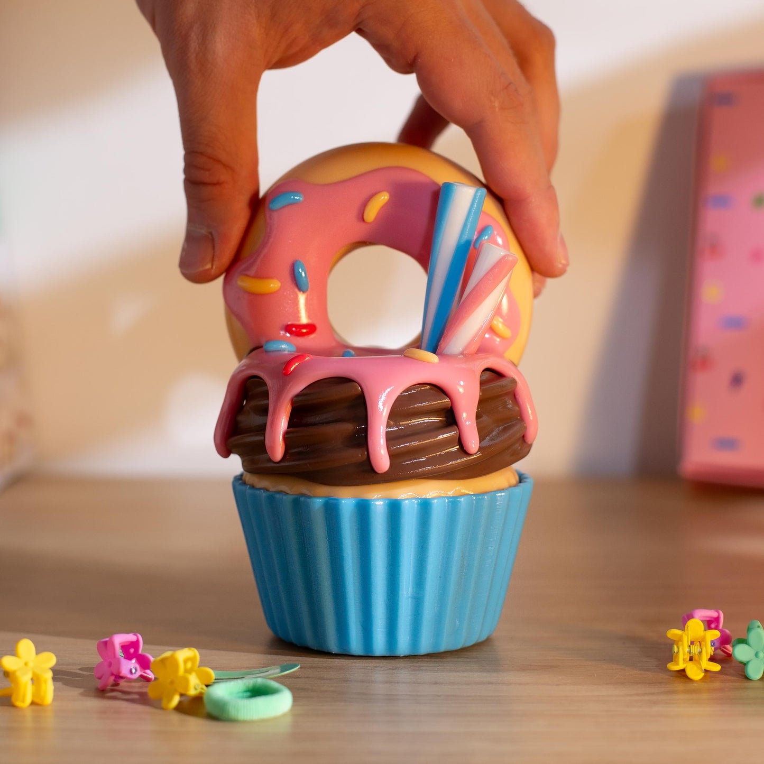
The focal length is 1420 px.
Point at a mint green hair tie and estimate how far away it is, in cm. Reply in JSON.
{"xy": [247, 700], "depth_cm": 40.8}
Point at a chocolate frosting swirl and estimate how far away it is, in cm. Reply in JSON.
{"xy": [406, 432], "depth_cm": 44.4}
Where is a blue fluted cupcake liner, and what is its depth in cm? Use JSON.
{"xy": [382, 567], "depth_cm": 45.4}
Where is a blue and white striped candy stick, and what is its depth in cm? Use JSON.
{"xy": [448, 257], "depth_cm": 47.1}
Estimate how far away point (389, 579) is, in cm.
45.5
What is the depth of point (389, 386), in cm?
44.0
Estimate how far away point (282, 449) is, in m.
0.448
